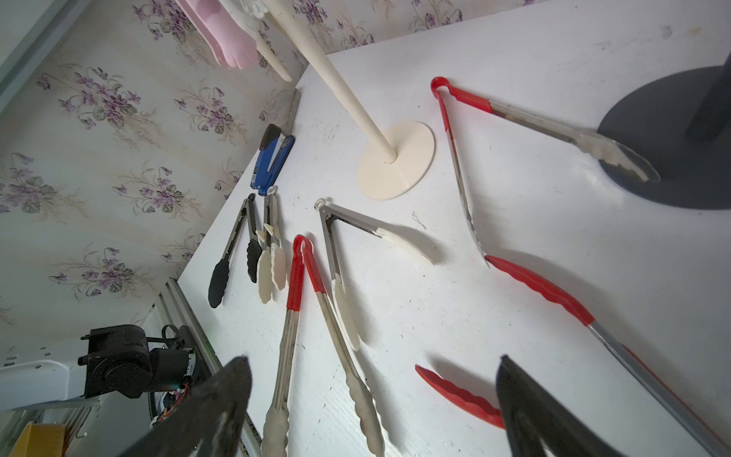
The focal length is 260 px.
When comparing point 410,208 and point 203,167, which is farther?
point 203,167

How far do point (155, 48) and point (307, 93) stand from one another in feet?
1.104

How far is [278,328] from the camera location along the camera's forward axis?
0.404 m

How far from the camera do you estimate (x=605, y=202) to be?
0.244 meters

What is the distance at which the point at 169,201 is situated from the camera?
25.77 inches

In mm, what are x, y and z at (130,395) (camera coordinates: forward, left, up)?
(382, 355, -234)

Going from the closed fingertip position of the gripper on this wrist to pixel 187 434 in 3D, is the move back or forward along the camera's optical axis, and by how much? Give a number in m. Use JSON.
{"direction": "back", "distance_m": 0.027}

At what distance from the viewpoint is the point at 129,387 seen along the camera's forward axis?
0.378m

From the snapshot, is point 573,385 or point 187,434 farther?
point 573,385

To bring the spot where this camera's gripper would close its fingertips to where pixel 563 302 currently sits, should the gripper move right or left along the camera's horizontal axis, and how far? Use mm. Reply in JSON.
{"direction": "right", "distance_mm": 169}

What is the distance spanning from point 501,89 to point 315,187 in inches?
13.39

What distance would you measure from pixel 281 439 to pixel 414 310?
22.0 cm

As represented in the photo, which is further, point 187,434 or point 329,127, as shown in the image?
point 329,127

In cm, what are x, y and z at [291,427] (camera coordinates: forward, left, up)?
(32.4, 9.8, -23.6)

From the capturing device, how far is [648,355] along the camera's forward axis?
0.192m

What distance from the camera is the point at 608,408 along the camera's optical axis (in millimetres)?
192

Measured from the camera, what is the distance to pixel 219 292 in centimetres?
50.7

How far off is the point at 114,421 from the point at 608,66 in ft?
3.356

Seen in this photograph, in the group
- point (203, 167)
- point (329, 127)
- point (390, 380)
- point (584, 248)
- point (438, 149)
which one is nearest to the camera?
point (584, 248)

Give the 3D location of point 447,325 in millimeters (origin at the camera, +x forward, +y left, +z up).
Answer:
(275, -85, -98)

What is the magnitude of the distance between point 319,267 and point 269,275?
99 millimetres

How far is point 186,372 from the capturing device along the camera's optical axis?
1.474ft

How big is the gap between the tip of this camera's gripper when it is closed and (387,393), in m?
0.219

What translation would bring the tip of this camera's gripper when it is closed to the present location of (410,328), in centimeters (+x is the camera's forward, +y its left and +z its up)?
(19.8, -4.9, -5.8)

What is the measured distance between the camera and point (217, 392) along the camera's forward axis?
8.0cm

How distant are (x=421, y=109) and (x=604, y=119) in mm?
239

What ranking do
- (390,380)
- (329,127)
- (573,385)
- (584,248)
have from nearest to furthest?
(573,385)
(584,248)
(390,380)
(329,127)
